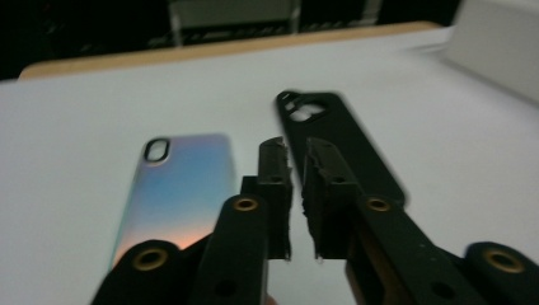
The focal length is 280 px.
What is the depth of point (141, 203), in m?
0.198
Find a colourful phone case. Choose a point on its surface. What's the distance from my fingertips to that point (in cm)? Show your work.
Where the fingertips would meet: at (293, 171), depth ≈ 11.4 cm
Colourful phone case: at (184, 184), depth ≈ 21.3 cm
Ahead = object depth - fingertip depth = 21.3 - 11.4 = 9.9 cm
Right of the fingertips ≈ -7.5 cm
Down from the fingertips ≈ 1.7 cm
Distance = √(ahead² + right² + down²) = √(9.9² + (-7.5)² + 1.7²) = 12.5 cm
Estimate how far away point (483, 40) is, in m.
0.368
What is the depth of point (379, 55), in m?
0.435
